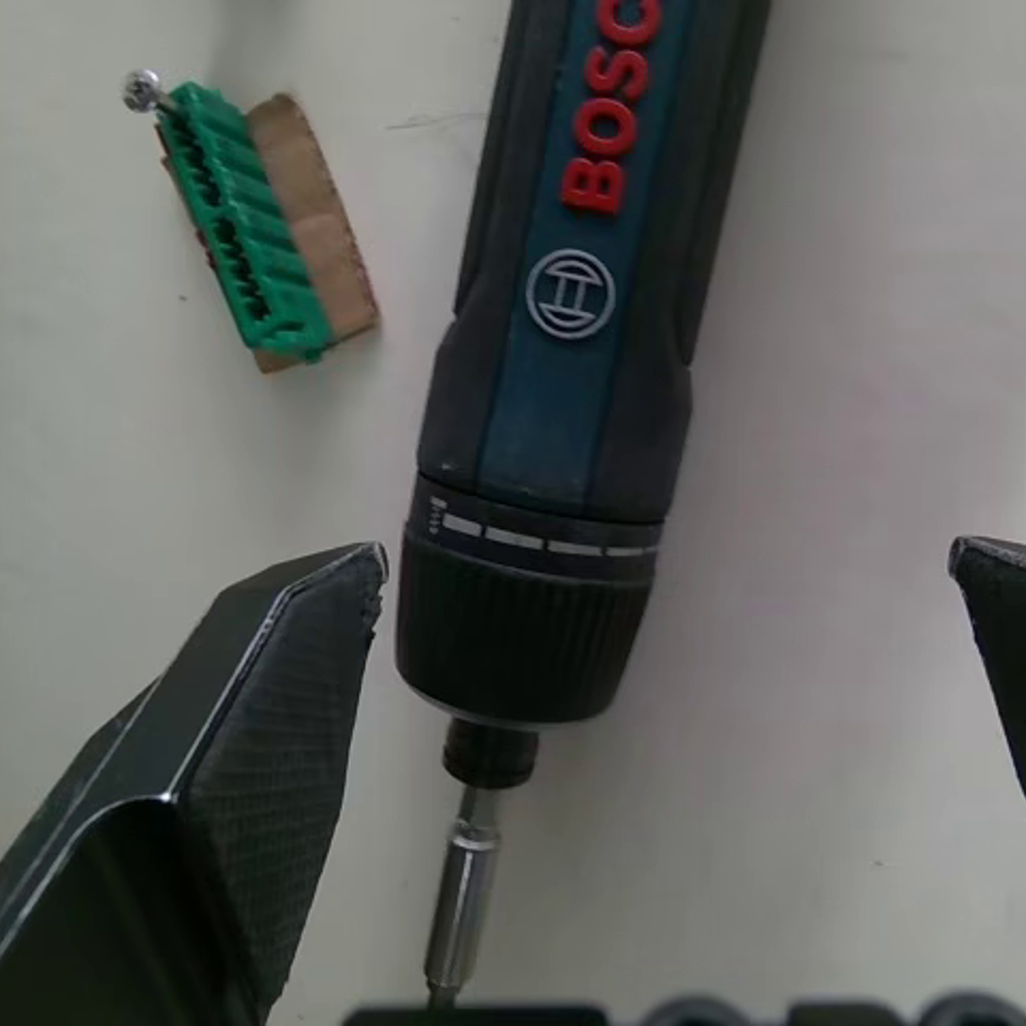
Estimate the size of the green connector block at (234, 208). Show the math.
Physical size ≈ 4.8 cm
Endpoints: (184, 84), (295, 357)
Size in the image = √((295 - 184)² + (357 - 84)²) = 295 px
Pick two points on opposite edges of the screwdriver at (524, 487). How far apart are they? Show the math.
Physical size ≈ 3.6 cm
Endpoints: (420, 467), (666, 516)
Size in the image = √((666 - 420)² + (516 - 467)²) = 251 px
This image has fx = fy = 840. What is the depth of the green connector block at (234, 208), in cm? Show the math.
Distance = focal length · physical size / size in the image = 840 · 4.8 / 295 = 13.7 cm
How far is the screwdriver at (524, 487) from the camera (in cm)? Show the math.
Distance = focal length · physical size / size in the image = 840 · 3.6 / 251 = 12.0 cm
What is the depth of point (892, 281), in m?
0.129
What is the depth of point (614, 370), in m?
0.113
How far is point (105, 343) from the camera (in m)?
0.164
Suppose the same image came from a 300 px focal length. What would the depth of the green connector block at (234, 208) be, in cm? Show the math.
Distance = focal length · physical size / size in the image = 300 · 4.8 / 295 = 4.9 cm
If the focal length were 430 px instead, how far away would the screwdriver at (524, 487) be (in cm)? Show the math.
Distance = focal length · physical size / size in the image = 430 · 3.6 / 251 = 6.2 cm
